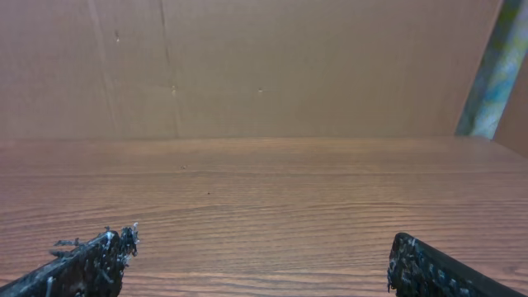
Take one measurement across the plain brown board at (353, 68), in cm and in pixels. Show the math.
True size ≈ 66.5 cm
Edge pixels: (172, 68), (477, 68)
Size in pixels = 477 − 172 = 305 px
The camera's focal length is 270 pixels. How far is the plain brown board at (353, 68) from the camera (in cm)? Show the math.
Distance from the camera = focal length × true size / size in pixels = 270 × 66.5 / 305 = 58.9 cm
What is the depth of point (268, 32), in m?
0.548
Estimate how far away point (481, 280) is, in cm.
6.2
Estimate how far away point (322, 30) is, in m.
0.547
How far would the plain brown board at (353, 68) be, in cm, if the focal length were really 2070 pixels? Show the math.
Distance from the camera = focal length × true size / size in pixels = 2070 × 66.5 / 305 = 451.3 cm
